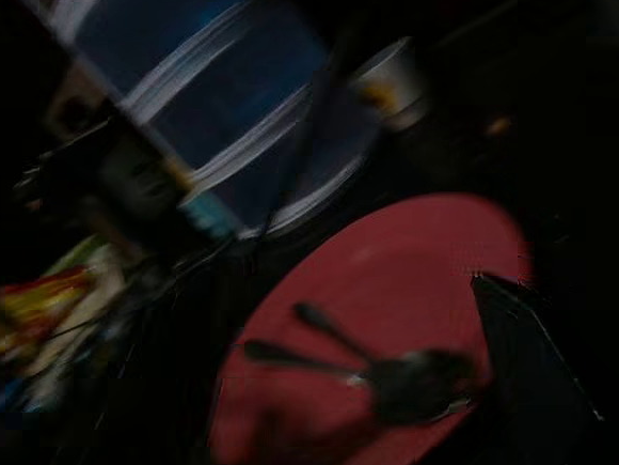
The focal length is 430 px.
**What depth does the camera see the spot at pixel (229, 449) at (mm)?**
approximately 249 mm

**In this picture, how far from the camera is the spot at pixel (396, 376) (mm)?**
approximately 207 mm

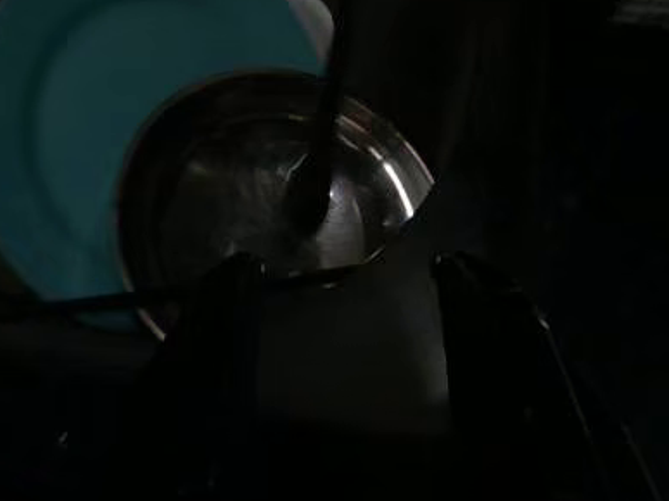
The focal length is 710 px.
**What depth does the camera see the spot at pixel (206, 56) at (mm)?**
approximately 345 mm

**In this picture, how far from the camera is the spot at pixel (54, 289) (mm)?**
approximately 275 mm

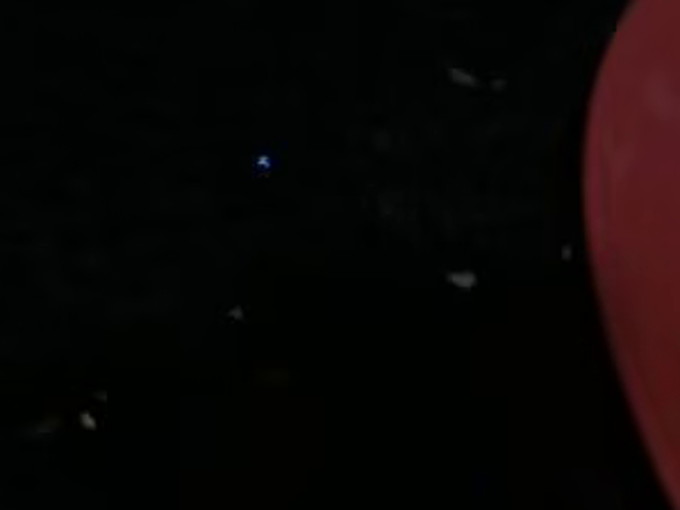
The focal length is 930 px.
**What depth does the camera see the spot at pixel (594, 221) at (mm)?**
approximately 115 mm

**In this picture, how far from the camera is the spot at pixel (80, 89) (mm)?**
approximately 145 mm

